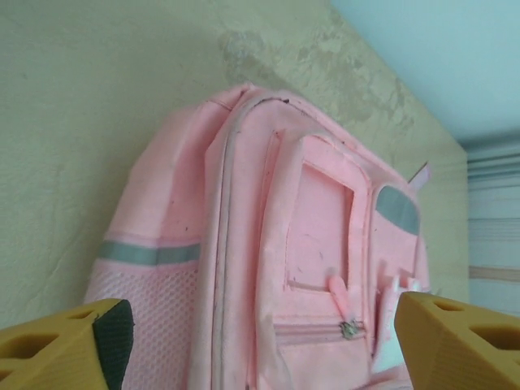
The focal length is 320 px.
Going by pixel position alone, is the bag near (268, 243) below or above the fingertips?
Above.
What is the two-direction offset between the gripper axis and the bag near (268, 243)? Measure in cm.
0.5 centimeters right, 3.0 centimeters down.
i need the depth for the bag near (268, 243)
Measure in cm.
17.5 centimeters.
